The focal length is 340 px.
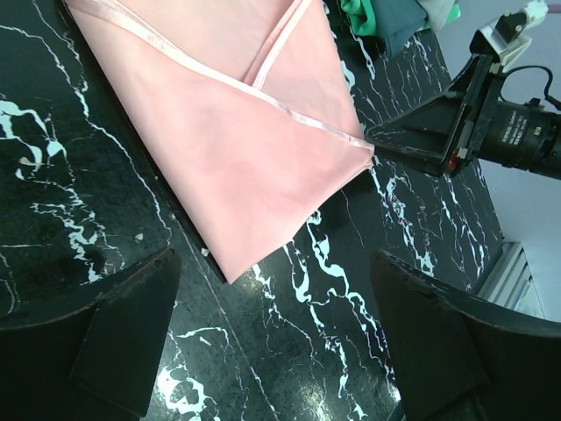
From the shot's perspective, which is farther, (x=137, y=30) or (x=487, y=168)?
(x=487, y=168)

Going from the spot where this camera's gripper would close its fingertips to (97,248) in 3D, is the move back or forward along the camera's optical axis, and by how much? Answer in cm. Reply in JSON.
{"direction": "forward", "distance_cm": 6.5}

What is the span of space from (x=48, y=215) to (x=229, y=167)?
0.395ft

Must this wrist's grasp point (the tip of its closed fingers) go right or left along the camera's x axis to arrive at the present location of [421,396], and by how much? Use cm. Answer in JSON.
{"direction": "right", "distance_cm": 4.3}

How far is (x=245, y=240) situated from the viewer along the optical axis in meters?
0.261

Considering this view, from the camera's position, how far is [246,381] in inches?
10.45

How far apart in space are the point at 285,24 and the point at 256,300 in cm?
25.9

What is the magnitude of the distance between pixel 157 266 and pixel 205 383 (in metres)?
0.165

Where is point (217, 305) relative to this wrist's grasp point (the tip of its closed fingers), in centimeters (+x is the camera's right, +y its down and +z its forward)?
(-4.7, 5.0, 10.9)

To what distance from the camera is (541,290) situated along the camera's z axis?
0.649m

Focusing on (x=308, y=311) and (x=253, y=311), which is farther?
(x=308, y=311)

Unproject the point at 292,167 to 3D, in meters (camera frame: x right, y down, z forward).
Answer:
(0.009, -0.040, 0.303)

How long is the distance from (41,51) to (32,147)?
62 mm

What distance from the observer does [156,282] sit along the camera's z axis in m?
0.117

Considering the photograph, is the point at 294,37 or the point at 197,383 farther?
the point at 294,37

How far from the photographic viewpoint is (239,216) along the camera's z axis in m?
0.261

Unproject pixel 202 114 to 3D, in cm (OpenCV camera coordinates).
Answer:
(-6.0, -7.4, 25.5)

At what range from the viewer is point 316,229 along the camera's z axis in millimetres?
329

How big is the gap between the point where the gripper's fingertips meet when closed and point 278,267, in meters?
0.150

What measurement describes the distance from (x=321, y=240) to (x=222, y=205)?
0.119 metres

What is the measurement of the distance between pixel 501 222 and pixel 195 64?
1.974 ft

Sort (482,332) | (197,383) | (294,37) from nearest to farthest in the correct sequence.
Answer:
1. (482,332)
2. (197,383)
3. (294,37)

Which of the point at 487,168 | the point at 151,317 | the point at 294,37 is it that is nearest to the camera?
the point at 151,317

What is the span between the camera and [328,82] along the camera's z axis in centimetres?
35.5

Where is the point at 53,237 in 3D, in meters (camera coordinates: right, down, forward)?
(-0.135, 0.014, 0.200)

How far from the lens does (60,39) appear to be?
0.215m

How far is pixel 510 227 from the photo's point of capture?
618 millimetres
